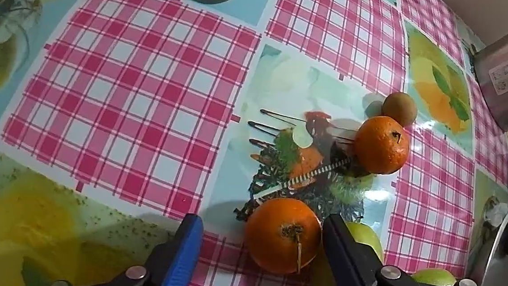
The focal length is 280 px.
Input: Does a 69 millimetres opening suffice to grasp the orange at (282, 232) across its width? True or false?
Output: True.
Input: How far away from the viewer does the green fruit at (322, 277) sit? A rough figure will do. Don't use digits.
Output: One hundred twenty-two millimetres.
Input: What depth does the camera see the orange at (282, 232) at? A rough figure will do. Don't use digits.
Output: One hundred thirteen millimetres.
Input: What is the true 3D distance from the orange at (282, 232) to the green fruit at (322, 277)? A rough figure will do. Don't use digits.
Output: Thirty-six millimetres.
